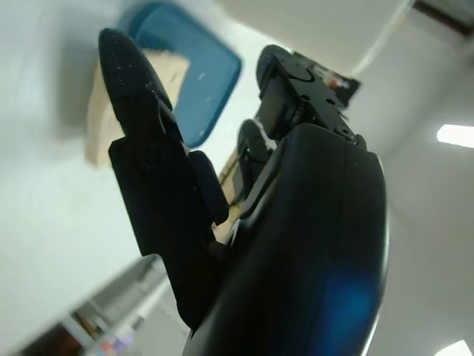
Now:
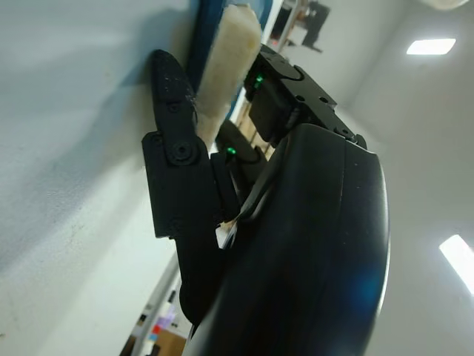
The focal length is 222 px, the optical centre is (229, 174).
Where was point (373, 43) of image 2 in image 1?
[401, 121]
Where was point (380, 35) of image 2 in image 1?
[409, 115]
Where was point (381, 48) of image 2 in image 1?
[408, 127]
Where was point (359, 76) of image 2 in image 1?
[383, 149]
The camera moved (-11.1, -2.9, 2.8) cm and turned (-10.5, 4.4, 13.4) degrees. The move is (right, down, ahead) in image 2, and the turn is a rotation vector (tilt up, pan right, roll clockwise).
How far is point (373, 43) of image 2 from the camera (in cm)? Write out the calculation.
In image 1: (401, 121)
Lens distortion: small
Without the rotation = (401, 121) rotated by (10.5, -4.4, -13.4) degrees = (366, 41)
Disparity in x = 366 - 373 = -7 px, too small to triangulate
Depth ≈ 346.5 cm
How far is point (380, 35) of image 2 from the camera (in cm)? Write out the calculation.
In image 1: (409, 115)
Lens distortion: small
Without the rotation = (409, 115) rotated by (10.5, -4.4, -13.4) degrees = (373, 33)
Disparity in x = 373 - 380 = -7 px, too small to triangulate
Depth ≈ 341.2 cm
